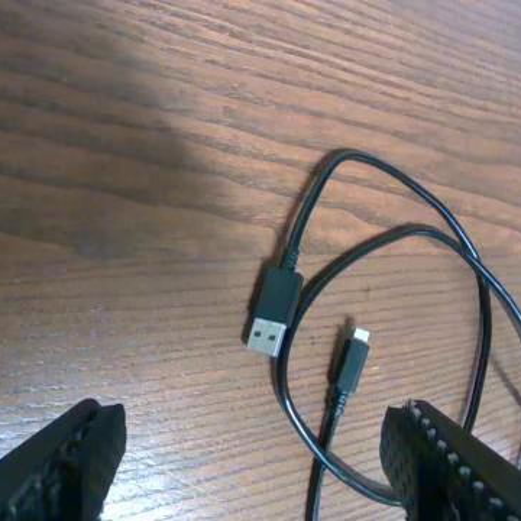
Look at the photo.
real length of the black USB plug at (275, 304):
1.3 inches
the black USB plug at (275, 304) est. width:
0.6 inches
